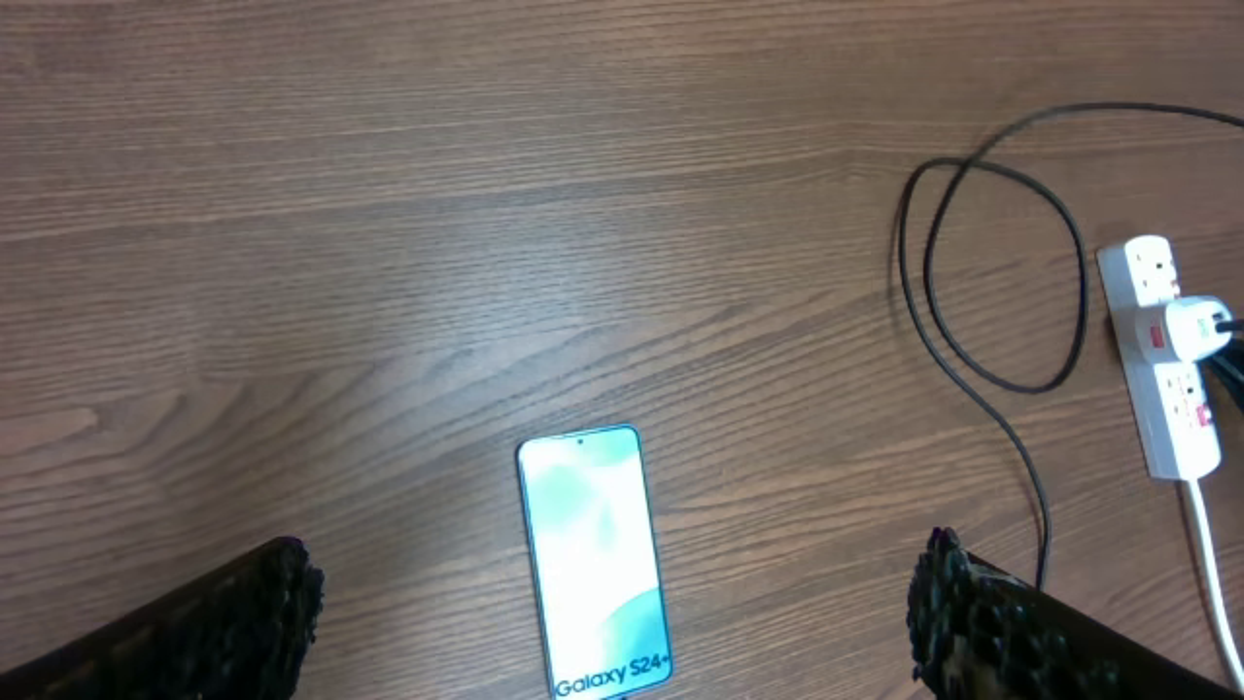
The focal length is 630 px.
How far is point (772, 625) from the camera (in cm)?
41.8
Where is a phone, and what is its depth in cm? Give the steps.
Location: (580, 467)
Endpoints: (535, 573), (656, 555)
Size in pixels = sqrt((656 - 535)^2 + (573 - 555)^2) = 122 px
True size: about 7.4 cm
Depth = focal length * true size / size in pixels = 630 * 7.4 / 122 = 38.2 cm
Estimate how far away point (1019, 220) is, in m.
0.523
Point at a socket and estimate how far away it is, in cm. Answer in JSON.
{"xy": [1134, 263], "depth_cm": 52.5}
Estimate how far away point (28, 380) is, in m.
0.308
